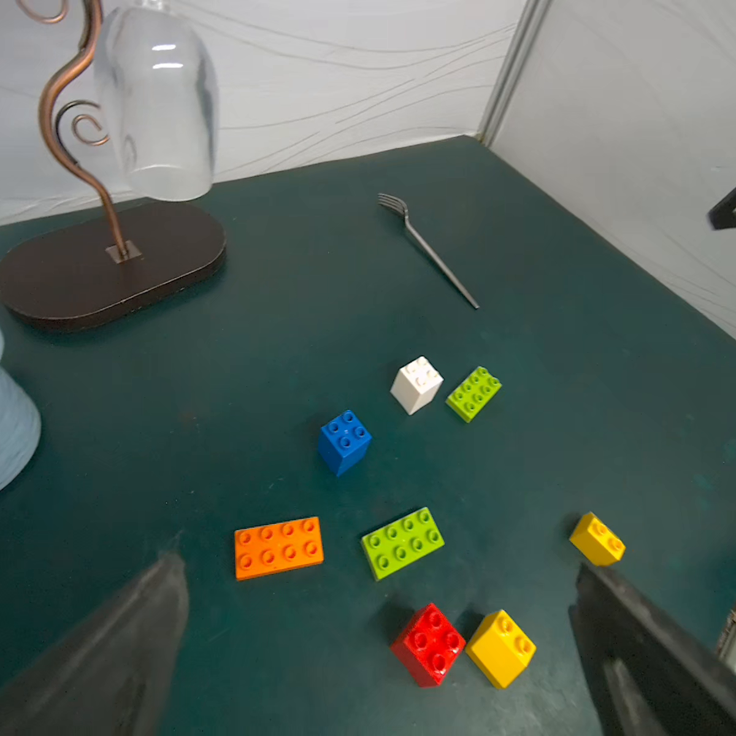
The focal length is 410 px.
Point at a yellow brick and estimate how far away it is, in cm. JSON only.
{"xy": [501, 649], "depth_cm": 28.8}
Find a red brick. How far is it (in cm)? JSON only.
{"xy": [426, 644], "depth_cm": 26.7}
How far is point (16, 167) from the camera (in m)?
0.419
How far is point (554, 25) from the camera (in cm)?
69.4
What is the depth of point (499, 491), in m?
0.389
